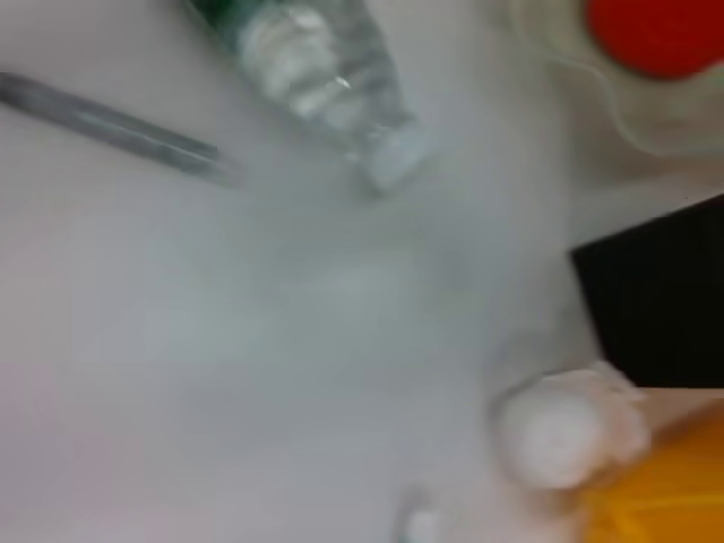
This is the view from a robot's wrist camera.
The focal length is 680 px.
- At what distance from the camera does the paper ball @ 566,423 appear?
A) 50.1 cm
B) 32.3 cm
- B) 32.3 cm
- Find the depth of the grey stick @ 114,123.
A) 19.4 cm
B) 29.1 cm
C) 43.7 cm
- B) 29.1 cm
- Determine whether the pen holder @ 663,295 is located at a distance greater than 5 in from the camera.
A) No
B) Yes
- B) Yes
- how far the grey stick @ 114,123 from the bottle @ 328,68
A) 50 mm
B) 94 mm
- B) 94 mm
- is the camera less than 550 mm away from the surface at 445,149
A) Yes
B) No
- A) Yes
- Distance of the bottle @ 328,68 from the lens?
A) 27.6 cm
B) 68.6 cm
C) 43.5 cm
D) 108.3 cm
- A) 27.6 cm
